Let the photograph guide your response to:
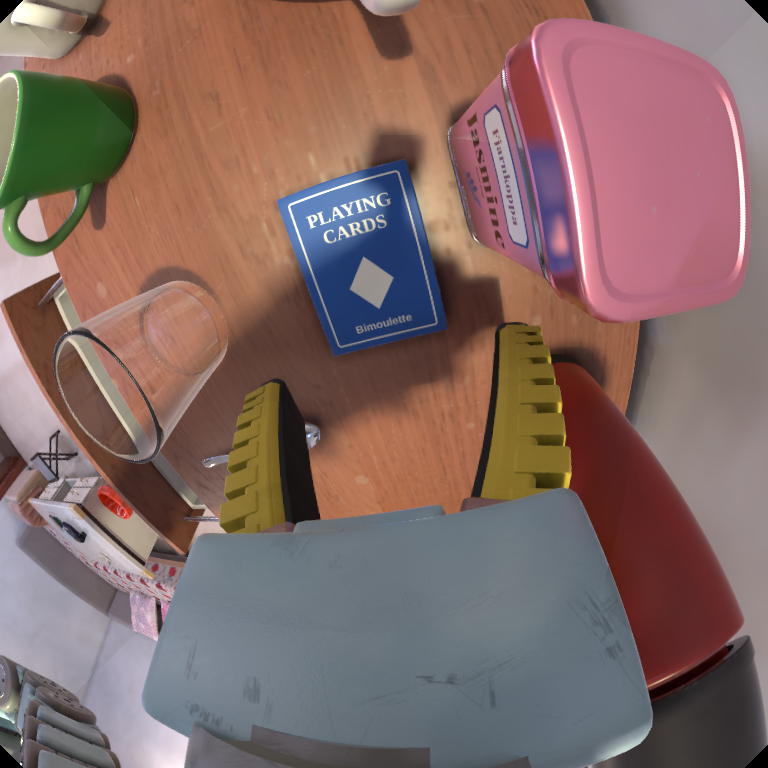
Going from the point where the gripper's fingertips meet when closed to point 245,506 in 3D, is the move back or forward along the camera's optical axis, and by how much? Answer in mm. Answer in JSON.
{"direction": "back", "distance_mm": 65}

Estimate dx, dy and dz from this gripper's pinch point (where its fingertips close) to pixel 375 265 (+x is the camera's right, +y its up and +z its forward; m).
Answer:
(-0.008, 0.057, 0.010)

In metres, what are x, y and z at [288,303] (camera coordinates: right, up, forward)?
(-0.058, 0.049, 0.182)

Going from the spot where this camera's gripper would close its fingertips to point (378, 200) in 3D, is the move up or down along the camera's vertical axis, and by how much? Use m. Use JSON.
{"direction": "up", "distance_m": 0.085}

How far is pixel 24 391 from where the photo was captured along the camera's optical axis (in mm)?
1280

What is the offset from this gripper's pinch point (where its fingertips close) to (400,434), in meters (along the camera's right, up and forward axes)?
(0.009, -0.039, 0.093)

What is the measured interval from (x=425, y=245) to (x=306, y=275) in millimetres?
62

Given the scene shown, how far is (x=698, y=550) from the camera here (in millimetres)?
63

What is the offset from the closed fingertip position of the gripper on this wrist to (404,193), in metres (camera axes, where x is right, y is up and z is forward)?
(0.006, 0.088, -0.009)

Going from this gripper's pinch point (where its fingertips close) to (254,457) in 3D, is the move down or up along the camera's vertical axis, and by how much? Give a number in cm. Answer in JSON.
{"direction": "down", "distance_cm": 2.5}

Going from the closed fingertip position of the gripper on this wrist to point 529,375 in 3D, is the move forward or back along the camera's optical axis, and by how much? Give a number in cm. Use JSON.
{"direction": "back", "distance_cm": 5.1}

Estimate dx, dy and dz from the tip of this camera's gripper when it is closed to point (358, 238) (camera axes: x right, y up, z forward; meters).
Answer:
(-0.016, 0.069, 0.003)

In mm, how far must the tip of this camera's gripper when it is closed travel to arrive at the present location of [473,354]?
80

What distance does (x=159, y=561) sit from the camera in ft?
6.360

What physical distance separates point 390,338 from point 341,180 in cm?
8.7

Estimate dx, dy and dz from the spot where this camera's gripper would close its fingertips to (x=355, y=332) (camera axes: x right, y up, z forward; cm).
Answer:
(-1.9, 2.6, 3.0)

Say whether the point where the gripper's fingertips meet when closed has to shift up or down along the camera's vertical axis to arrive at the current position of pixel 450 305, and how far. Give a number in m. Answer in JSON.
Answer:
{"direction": "up", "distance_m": 0.045}

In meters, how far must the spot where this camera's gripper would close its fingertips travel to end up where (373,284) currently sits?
0.052

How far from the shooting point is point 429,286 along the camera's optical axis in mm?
156

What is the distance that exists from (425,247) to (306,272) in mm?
61
